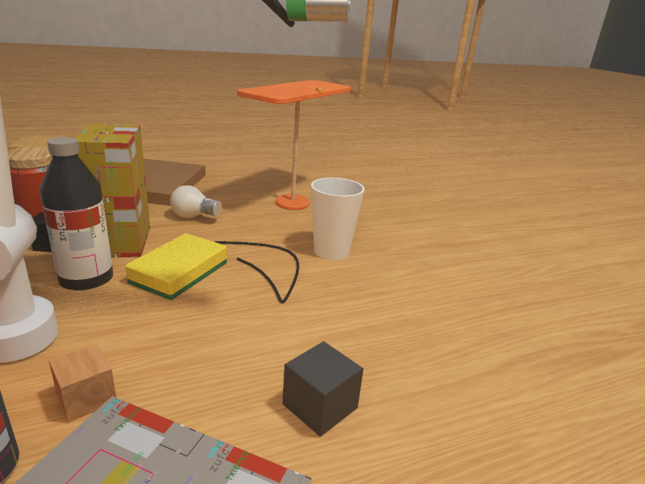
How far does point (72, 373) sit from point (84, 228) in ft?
0.665

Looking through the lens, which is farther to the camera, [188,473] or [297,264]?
[297,264]

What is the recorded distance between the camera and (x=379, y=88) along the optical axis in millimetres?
2289

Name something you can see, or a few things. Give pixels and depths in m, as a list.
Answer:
- sponge (176,265): 0.579 m
- box (119,183): 0.594 m
- bulb (193,202): 0.741 m

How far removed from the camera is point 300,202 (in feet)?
2.792

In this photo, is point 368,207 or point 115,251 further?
point 368,207

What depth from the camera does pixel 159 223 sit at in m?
0.744

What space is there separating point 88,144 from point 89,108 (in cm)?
100.8

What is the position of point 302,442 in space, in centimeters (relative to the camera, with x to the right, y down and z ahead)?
(-1.7, 16.8, 39.1)

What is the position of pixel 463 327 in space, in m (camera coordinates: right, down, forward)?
(0.167, 0.102, 0.554)

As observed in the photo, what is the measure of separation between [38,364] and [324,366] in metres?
0.279

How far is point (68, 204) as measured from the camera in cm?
51.5

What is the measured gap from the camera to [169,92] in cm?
177.1

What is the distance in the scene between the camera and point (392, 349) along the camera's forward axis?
508 millimetres

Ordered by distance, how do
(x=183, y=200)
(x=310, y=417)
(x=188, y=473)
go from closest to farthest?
(x=188, y=473) → (x=310, y=417) → (x=183, y=200)

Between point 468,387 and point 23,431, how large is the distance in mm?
398

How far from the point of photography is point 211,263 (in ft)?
2.012

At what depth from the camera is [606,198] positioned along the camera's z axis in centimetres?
102.6
